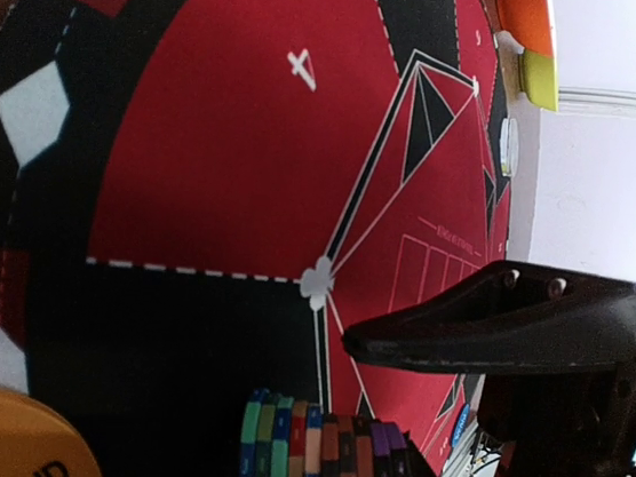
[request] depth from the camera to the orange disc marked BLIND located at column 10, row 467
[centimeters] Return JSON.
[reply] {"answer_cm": 4.3}
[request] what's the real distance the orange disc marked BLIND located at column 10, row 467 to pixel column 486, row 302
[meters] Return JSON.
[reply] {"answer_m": 0.135}
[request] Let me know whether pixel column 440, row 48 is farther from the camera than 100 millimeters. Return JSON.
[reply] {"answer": true}
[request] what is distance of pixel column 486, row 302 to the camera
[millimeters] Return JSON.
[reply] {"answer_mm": 120}
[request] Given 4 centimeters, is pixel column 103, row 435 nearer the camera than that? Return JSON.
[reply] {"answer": false}
